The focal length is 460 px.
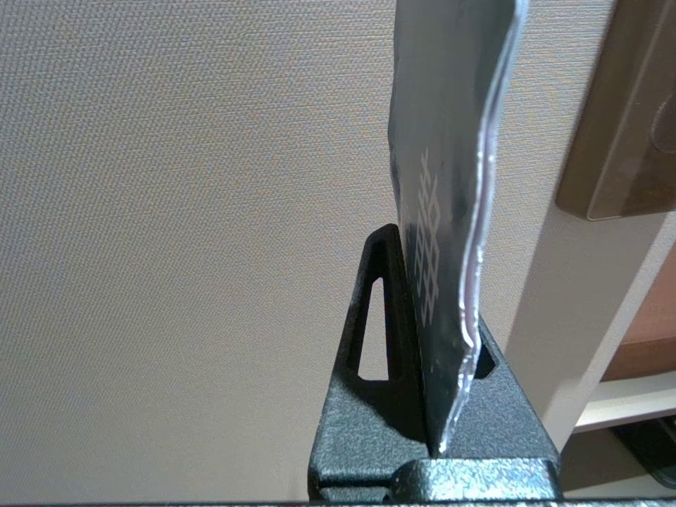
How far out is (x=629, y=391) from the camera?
2.014ft

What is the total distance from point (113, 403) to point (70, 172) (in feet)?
0.447

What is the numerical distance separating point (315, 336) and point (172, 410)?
0.305 feet

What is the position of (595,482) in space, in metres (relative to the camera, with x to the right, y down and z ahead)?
(0.503, 0.448, 0.862)

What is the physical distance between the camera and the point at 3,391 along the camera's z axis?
0.229 meters

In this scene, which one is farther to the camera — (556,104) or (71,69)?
(556,104)

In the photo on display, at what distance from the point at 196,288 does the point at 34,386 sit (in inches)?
3.85

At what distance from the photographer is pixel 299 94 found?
17.1 centimetres

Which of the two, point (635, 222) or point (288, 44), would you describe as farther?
point (635, 222)

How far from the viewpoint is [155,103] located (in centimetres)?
16.4

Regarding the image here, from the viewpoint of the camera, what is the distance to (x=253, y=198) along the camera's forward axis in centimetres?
19.3

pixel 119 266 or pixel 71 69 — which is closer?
pixel 71 69

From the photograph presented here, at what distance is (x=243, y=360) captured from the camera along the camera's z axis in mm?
251

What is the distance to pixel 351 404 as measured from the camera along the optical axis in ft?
0.266

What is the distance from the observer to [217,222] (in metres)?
0.197

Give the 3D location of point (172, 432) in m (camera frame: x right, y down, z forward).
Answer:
(-0.098, 0.106, 0.275)

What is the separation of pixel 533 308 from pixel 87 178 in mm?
243
